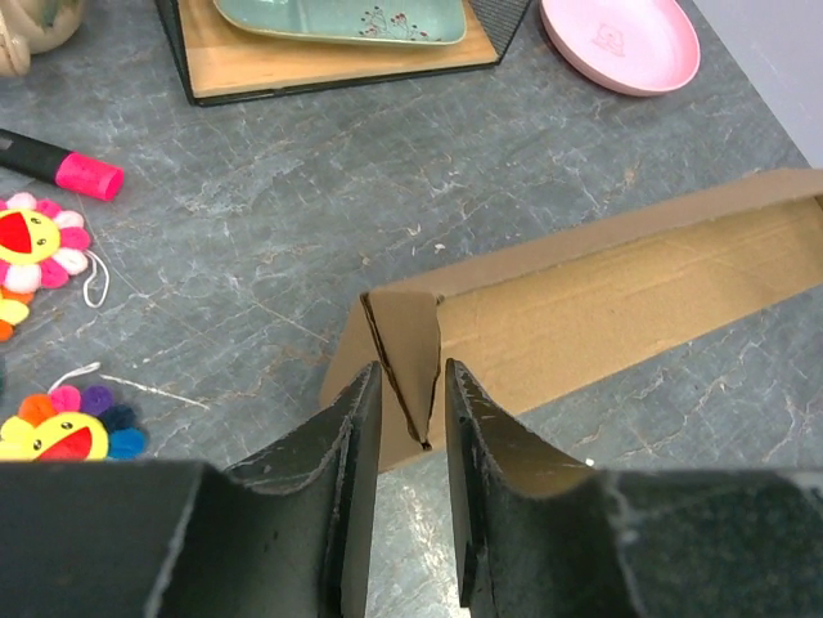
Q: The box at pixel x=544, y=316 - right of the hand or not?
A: yes
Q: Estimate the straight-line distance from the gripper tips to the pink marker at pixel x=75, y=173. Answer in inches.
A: 12.4 inches
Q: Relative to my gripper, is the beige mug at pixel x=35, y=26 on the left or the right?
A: left
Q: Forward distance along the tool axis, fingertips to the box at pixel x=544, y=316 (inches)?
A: 1.8 inches
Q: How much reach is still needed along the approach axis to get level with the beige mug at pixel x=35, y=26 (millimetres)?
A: 284 millimetres
